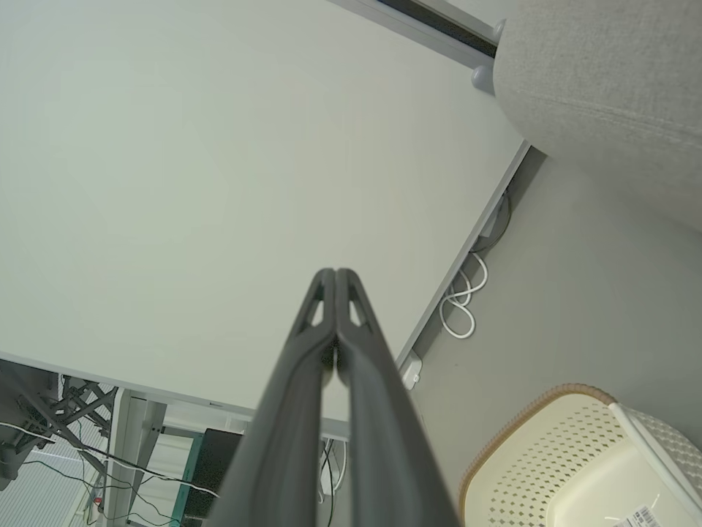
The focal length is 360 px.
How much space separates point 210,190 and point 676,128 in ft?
2.26

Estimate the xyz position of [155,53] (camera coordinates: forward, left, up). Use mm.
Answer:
(581, 330, 355)

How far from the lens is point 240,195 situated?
2.347 feet

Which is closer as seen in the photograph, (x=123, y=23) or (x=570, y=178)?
(x=123, y=23)

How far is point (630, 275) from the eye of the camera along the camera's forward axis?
54.1cm

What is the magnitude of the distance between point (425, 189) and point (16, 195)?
2.683ft

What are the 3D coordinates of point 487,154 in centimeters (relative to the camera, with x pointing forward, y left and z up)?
(73.9, -27.8, 22.2)

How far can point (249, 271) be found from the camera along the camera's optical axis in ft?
2.62

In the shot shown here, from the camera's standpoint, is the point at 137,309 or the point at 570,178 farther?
the point at 137,309

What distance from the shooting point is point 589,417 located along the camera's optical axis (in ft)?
1.46

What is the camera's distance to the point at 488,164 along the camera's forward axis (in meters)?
0.75

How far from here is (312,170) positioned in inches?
27.97

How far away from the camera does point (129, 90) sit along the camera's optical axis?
23.66 inches

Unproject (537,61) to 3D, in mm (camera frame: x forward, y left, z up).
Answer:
(313, -163, 177)

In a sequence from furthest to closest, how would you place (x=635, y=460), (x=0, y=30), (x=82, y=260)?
(x=82, y=260) > (x=0, y=30) > (x=635, y=460)

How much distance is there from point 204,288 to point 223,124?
0.36 metres

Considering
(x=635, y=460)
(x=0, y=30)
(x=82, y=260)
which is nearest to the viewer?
(x=635, y=460)

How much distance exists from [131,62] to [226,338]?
610mm

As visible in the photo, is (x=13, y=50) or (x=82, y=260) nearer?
(x=13, y=50)

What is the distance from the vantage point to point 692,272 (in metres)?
0.46

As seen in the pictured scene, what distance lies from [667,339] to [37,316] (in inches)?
46.80

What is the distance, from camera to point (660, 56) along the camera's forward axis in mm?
195

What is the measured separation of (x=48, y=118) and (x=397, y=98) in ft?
2.07
